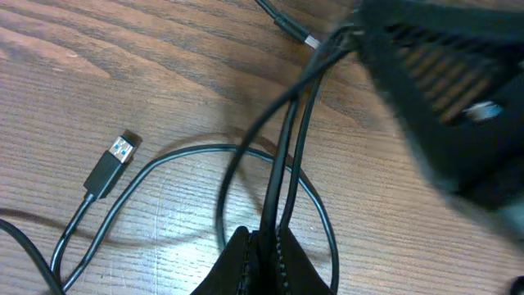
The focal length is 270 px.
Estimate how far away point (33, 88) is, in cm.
16.3
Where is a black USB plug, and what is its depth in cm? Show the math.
Position in the image: (113, 162)
Opposite edges: (92, 194), (129, 139)
Size in the image = √((129 − 92)² + (194 − 139)²) = 66 px
True size ≈ 4.2 cm
Distance = focal length × true size ÷ size in the image = 270 × 4.2 ÷ 66 = 17.2 cm
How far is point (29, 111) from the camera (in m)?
0.164
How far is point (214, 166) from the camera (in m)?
0.173
